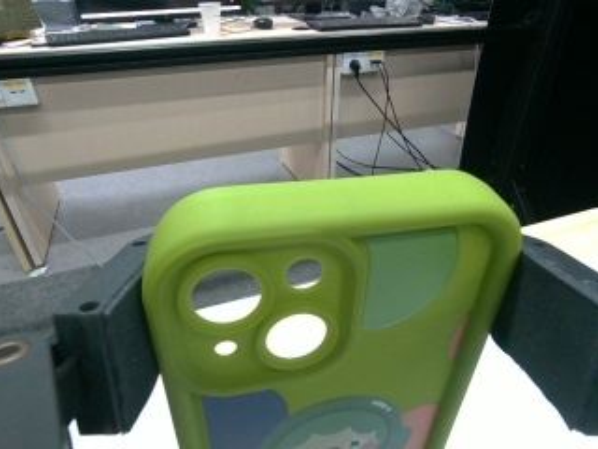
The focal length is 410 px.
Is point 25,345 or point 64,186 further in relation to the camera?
point 64,186

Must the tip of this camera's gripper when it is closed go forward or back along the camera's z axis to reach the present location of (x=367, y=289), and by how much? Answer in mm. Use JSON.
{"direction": "back", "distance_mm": 32}

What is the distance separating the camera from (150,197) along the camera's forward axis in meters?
2.010

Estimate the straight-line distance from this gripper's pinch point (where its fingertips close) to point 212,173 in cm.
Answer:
219.9

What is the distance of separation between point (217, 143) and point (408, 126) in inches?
33.46

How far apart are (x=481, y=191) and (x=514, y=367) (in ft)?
1.084

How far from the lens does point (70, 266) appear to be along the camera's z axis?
1.546 meters

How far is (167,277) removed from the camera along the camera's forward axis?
0.239 feet

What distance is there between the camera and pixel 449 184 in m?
0.083

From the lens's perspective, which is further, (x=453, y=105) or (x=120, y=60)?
(x=453, y=105)

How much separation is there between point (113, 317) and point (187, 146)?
1562 mm

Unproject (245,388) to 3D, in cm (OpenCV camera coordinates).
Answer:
(-1.2, 3.6, 8.9)

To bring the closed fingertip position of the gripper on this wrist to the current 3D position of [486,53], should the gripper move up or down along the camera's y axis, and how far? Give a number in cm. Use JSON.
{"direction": "up", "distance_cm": 51.9}

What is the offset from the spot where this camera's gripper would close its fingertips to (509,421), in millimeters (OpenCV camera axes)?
(150, 141, 191)

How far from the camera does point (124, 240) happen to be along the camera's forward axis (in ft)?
5.571

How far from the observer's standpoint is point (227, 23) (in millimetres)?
1562

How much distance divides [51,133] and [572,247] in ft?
4.796

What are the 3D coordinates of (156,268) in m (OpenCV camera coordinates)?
(-0.026, 0.008, 0.073)

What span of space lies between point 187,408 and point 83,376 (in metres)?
0.028

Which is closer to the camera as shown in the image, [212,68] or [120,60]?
[120,60]

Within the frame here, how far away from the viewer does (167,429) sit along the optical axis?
29.8 centimetres

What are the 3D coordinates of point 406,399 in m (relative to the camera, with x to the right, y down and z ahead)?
(0.028, 0.046, 0.106)

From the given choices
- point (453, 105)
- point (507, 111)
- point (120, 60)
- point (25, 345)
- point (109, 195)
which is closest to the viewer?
point (25, 345)

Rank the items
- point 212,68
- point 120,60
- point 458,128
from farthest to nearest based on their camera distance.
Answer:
point 458,128 > point 212,68 > point 120,60

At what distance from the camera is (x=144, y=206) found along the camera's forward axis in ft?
6.361

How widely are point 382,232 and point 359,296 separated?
0.015 m

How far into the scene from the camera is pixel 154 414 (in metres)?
0.308
